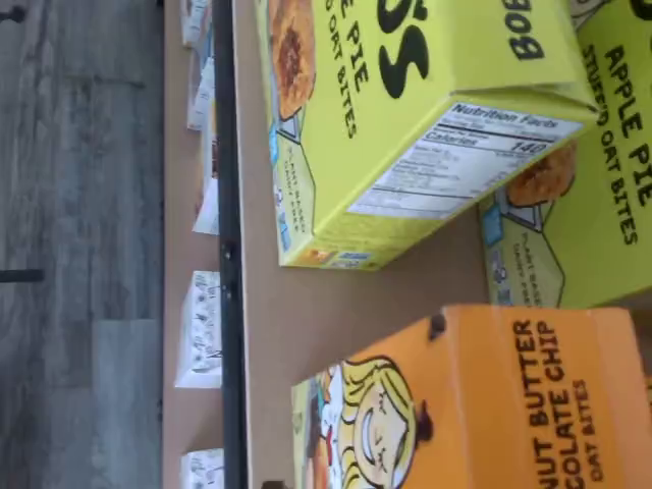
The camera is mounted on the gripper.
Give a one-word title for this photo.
Groceries

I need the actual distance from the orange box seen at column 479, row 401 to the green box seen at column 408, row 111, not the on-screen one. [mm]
about 84mm

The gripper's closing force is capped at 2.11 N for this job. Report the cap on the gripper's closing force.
2.11 N

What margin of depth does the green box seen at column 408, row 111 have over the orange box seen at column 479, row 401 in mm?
about 45mm

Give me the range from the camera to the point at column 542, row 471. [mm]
about 124mm

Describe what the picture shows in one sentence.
Yellow-green and orange boxes of oat bites sit on a brown surface with a dark edge, with small white items beyond it and a grey wood-look floor to the left.

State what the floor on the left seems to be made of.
It seems to be made of grey wood or wood-look planks.

